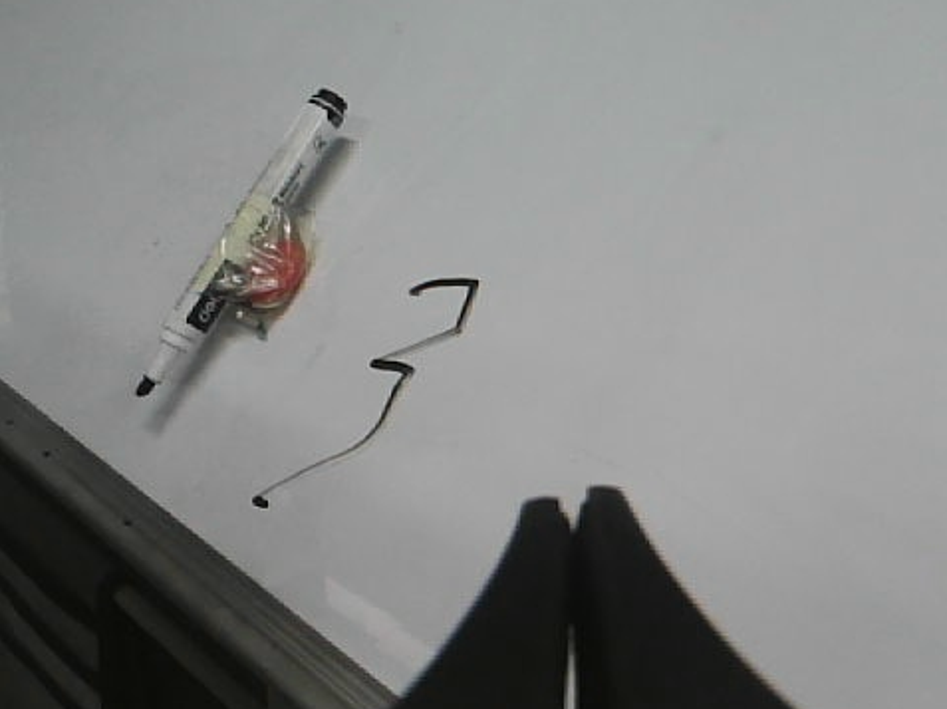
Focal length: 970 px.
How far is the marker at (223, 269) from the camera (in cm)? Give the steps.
True span ≈ 14.2 cm
Edges: (142, 396), (336, 94)
Apparent span = √((336 - 142)² + (396 - 94)²) = 359 px
Depth = focal length · true span / apparent span = 970 · 14.2 / 359 = 38.4 cm
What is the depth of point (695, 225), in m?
0.327
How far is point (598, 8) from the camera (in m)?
0.393
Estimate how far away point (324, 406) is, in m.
0.356
